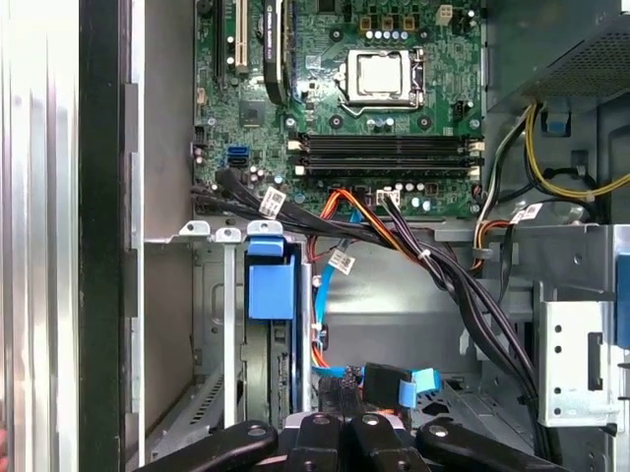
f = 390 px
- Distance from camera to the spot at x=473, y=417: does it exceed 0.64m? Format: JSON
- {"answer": false}
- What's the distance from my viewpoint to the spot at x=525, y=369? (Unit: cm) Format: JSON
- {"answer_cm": 22.3}
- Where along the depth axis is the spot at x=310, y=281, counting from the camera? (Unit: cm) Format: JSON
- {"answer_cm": 20.4}
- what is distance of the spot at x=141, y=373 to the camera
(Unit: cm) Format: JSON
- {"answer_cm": 18.0}
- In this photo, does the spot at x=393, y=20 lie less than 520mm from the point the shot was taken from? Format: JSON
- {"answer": true}
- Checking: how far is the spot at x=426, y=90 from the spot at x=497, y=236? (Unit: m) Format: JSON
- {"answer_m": 0.137}
